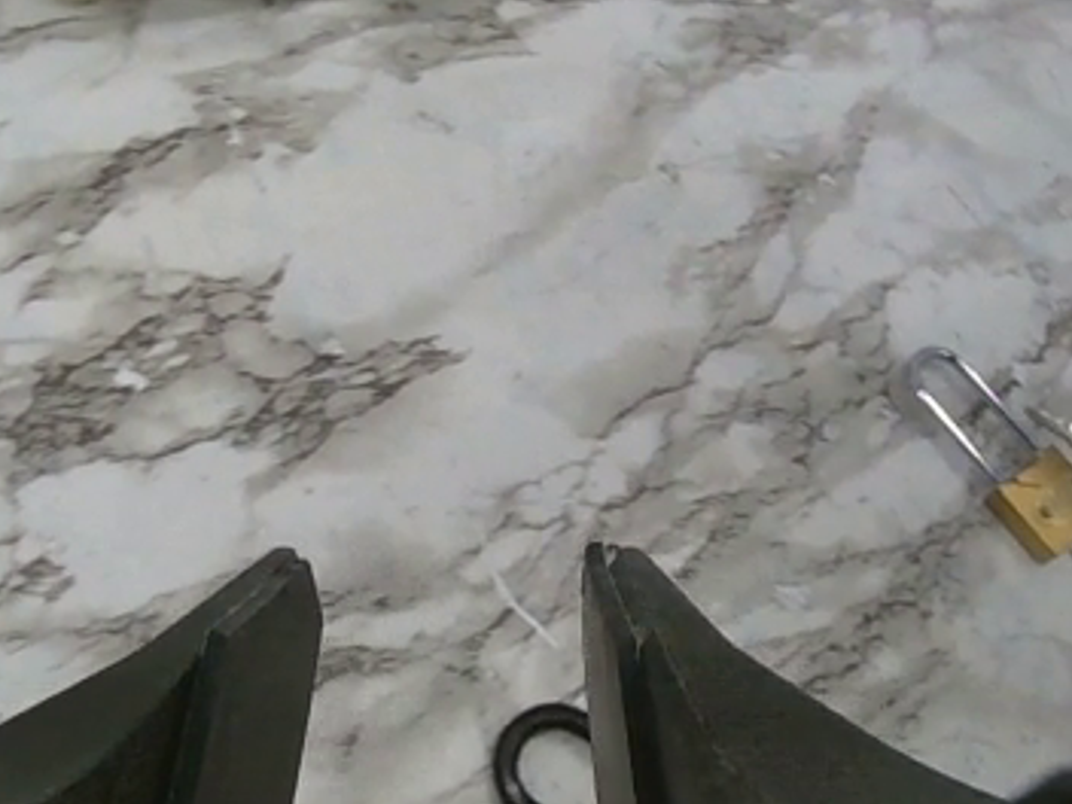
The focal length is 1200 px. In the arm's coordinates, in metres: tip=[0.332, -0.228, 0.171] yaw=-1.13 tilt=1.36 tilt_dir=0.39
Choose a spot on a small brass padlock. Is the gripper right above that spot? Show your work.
Small brass padlock: pixel (1046, 500)
Going straight down, the gripper lands at: (323, 798)
Offset right in the picture ~ 0.210 m
Offset up in the picture ~ 0.090 m
Picture right, in the arm's axes = (cos(yaw), sin(yaw)) = (cos(-1.13), sin(-1.13)) = (0.427, -0.904)
Picture up, in the arm's axes = (-sin(yaw), cos(yaw)) = (0.904, 0.427)
Move = offset right * picture right + offset up * picture up = 0.210 * (0.427, -0.904) + 0.090 * (0.904, 0.427) = (0.171, -0.151) m
Goal = tip + move = (0.332, -0.228) + (0.171, -0.151) = (0.503, -0.379) m
Length of the move = sqrt(0.171**2 + (-0.151)**2) = 0.228 m
Lined up (within 0.02 m)? 0.228 >= 0.02, so no
